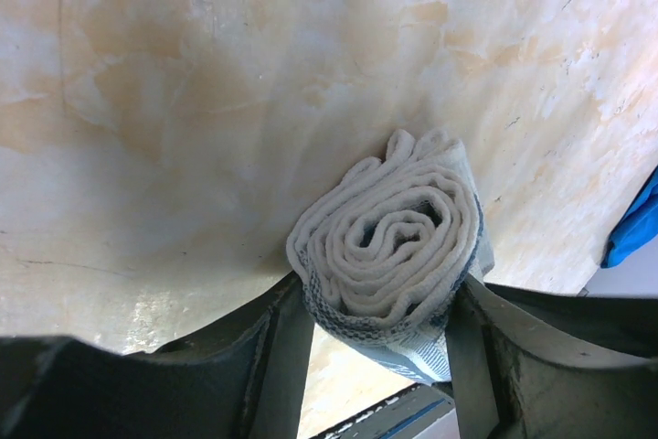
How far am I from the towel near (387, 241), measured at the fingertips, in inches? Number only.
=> 1.2
